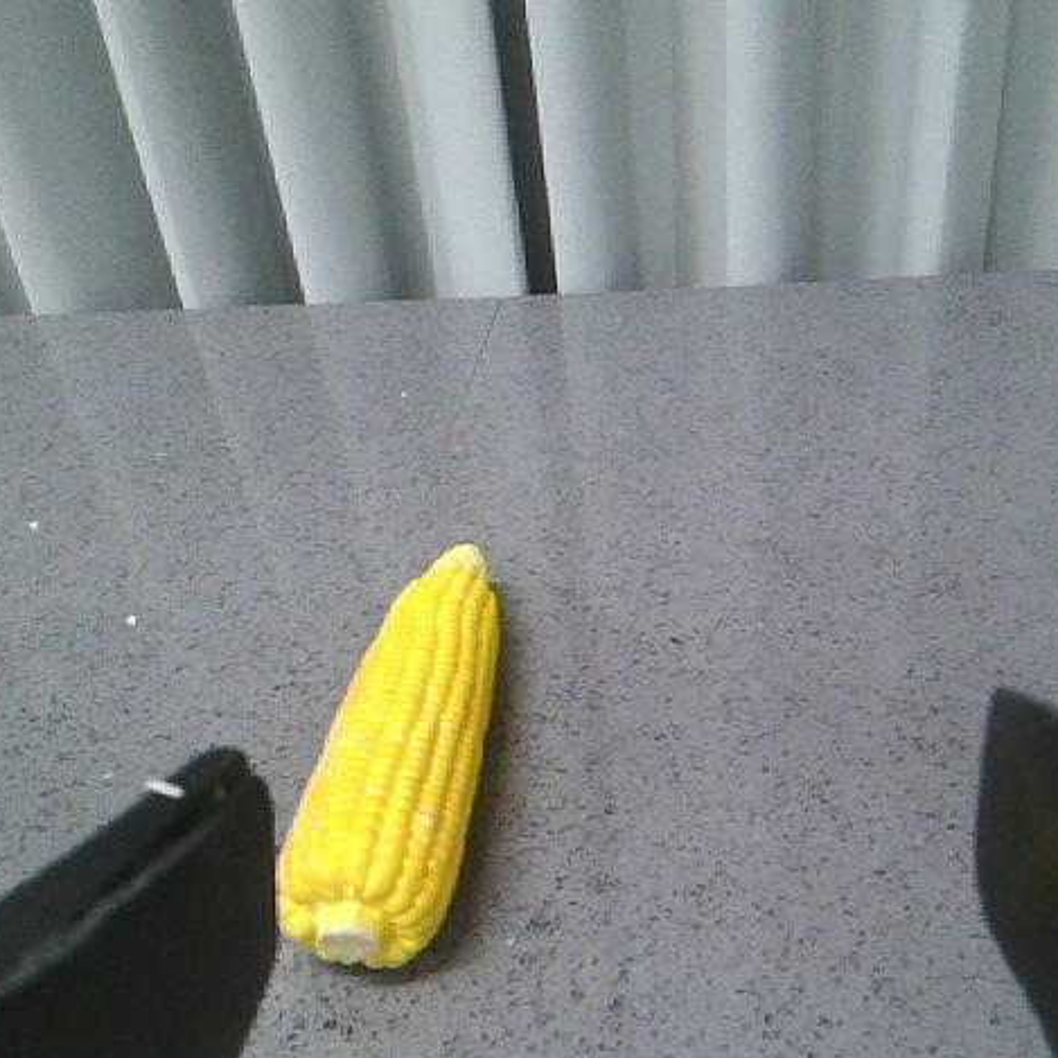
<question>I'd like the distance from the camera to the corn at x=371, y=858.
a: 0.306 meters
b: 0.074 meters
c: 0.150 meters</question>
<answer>a</answer>
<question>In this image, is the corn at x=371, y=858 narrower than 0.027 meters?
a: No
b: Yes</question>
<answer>a</answer>
